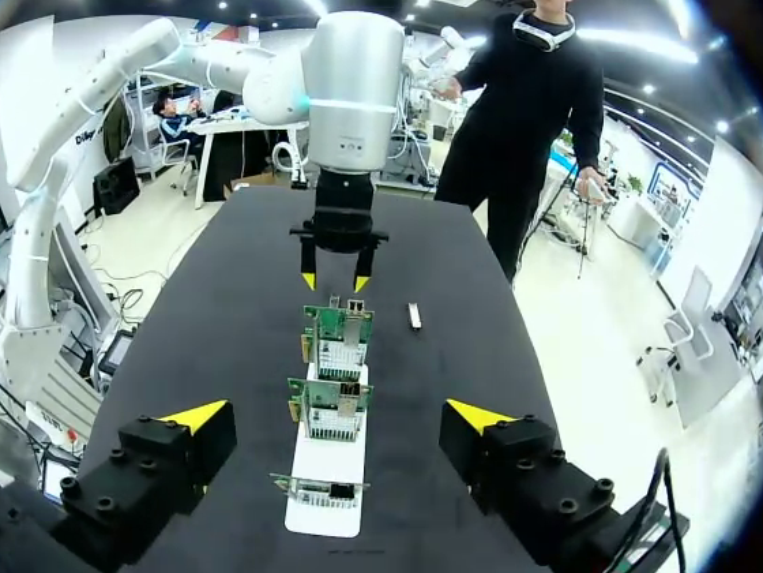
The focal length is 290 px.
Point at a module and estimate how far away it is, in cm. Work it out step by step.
Position in the image: (334, 341)
Opposite edges: (303, 335), (368, 341)
Apparent span = sqrt((368 - 303)^2 + (341 - 335)^2) = 65 px
Actual span: about 6.5 cm
Distance from the camera = focal length * actual span / apparent span = 290 * 6.5 / 65 = 29.0 cm
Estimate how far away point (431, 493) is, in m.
0.268
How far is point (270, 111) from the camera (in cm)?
28.1
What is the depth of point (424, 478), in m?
0.282
